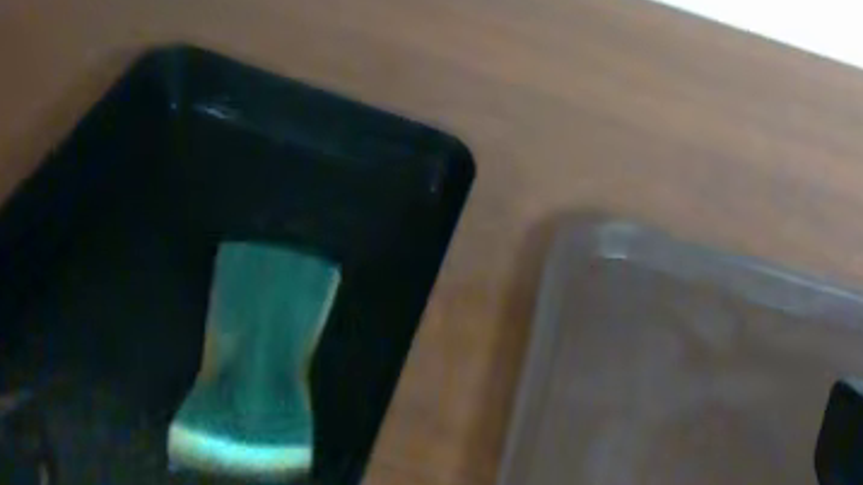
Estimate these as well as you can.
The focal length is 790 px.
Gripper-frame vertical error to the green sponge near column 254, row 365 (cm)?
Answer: The up/down move of the end effector in its own frame that lines it up with the green sponge near column 254, row 365 is 14.4 cm down.
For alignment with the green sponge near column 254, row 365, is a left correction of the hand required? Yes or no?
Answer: Yes
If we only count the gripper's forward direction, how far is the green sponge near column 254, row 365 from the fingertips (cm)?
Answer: 17.5 cm forward.
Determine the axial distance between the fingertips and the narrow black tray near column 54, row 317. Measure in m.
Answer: Approximately 0.205 m.
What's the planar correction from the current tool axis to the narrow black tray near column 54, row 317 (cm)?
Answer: To line the gripper up with the narrow black tray near column 54, row 317 in its own frame, it should move 17.1 cm to the left and 14.5 cm down.
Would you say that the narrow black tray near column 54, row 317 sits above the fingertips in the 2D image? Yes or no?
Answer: Yes.
